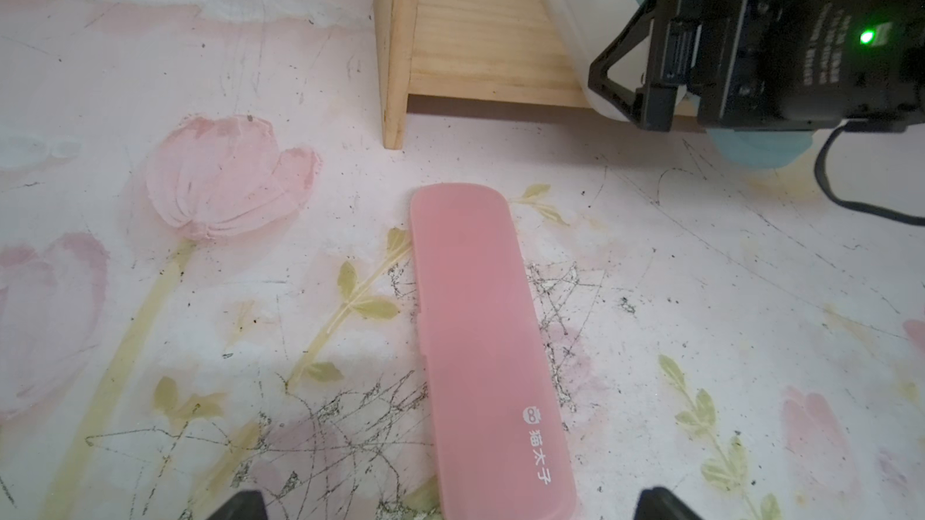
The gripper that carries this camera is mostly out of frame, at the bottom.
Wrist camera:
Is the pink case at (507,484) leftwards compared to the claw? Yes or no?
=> no
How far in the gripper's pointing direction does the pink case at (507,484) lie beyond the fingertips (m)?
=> roughly 0.080 m
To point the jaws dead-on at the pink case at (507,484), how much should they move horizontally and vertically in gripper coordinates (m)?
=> right 0.030 m, down 0.093 m
